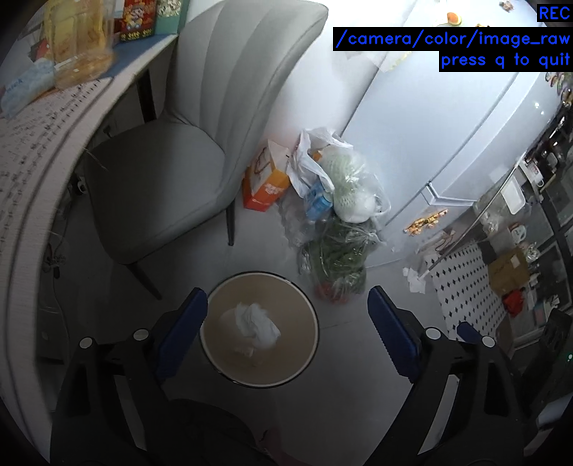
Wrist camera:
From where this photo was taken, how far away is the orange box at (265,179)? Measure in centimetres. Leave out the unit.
88.0

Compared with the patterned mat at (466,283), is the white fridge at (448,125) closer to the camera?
Yes

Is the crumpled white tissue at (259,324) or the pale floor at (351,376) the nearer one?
crumpled white tissue

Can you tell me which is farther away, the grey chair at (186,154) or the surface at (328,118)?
surface at (328,118)

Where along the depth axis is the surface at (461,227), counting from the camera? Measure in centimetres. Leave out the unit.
106.9

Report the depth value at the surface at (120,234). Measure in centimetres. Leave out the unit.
37.6

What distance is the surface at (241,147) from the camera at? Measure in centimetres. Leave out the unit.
41.3

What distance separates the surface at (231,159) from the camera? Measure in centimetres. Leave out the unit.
45.0

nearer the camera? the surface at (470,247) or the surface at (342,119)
surface at (342,119)

